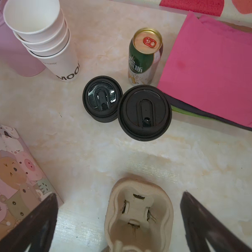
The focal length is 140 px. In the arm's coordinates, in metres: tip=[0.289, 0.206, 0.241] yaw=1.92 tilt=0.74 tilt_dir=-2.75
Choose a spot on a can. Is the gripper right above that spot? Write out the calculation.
Can: pixel (144, 59)
Where the gripper would land: (121, 173)
Error right in the image: about 0.046 m
Error up in the image: about 0.194 m
Image right, in the arm's axes = (cos(yaw), sin(yaw)) = (cos(1.92), sin(1.92)) = (-0.342, 0.940)
Image up, in the arm's axes = (-sin(yaw), cos(yaw)) = (-0.940, -0.342)
Move = error right * image right + error up * image up = 0.046 * (-0.342, 0.940) + 0.194 * (-0.940, -0.342) = (-0.198, -0.023) m
Goal = tip + move = (0.289, 0.206) + (-0.198, -0.023) = (0.091, 0.183) m
Distance to move = sqrt((-0.198)^2 + (-0.023)^2) = 0.199 m
Lined up (within 0.02 m)? 0.199 >= 0.02, so no
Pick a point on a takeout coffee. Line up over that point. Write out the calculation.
Takeout coffee: pixel (145, 112)
Where the gripper would land: (121, 173)
Error right in the image: about 0.040 m
Error up in the image: about 0.092 m
Image right, in the arm's axes = (cos(yaw), sin(yaw)) = (cos(1.92), sin(1.92)) = (-0.342, 0.940)
Image up, in the arm's axes = (-sin(yaw), cos(yaw)) = (-0.940, -0.342)
Move = error right * image right + error up * image up = 0.040 * (-0.342, 0.940) + 0.092 * (-0.940, -0.342) = (-0.100, 0.006) m
Goal = tip + move = (0.289, 0.206) + (-0.100, 0.006) = (0.189, 0.212) m
Distance to move = sqrt((-0.100)^2 + 0.006^2) = 0.100 m
Lined up to begin with (within 0.02 m)? 0.100 >= 0.02, so no
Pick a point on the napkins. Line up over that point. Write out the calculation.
Napkins: pixel (220, 65)
Where the gripper would land: (121, 173)
Error right in the image: about 0.221 m
Error up in the image: about 0.213 m
Image right, in the arm's axes = (cos(yaw), sin(yaw)) = (cos(1.92), sin(1.92)) = (-0.342, 0.940)
Image up, in the arm's axes = (-sin(yaw), cos(yaw)) = (-0.940, -0.342)
Move = error right * image right + error up * image up = 0.221 * (-0.342, 0.940) + 0.213 * (-0.940, -0.342) = (-0.276, 0.135) m
Goal = tip + move = (0.289, 0.206) + (-0.276, 0.135) = (0.013, 0.341) m
Distance to move = sqrt((-0.276)^2 + 0.135^2) = 0.307 m
Lined up to begin with (within 0.02 m)? 0.307 >= 0.02, so no
